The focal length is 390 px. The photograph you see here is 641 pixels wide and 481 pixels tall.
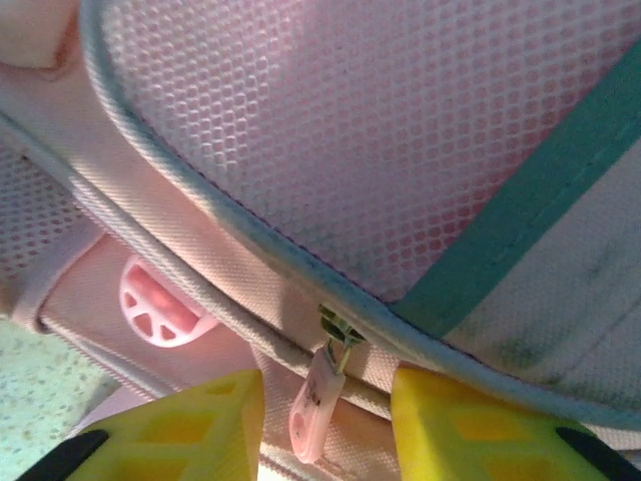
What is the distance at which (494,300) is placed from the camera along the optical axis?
69 millimetres

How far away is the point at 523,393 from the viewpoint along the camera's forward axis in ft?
0.222

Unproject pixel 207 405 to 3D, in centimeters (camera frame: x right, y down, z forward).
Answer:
(-2.1, 3.0, 7.3)

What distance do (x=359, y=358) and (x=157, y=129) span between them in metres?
0.063

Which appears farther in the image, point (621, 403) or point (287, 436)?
point (287, 436)

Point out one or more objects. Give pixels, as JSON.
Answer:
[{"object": "pink plastic ring", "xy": [155, 306]}]

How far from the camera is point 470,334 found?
0.233ft

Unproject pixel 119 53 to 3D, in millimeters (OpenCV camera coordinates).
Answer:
(-39, -37, 74)

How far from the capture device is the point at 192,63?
7.5 cm

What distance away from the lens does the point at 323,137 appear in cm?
7.3

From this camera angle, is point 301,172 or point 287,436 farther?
point 287,436

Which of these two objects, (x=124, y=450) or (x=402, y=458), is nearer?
(x=124, y=450)

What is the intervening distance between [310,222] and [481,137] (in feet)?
0.110

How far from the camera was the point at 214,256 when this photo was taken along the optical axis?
0.303ft

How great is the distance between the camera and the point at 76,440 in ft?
0.204

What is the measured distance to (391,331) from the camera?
7.2cm

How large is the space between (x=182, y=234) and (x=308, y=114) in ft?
0.142
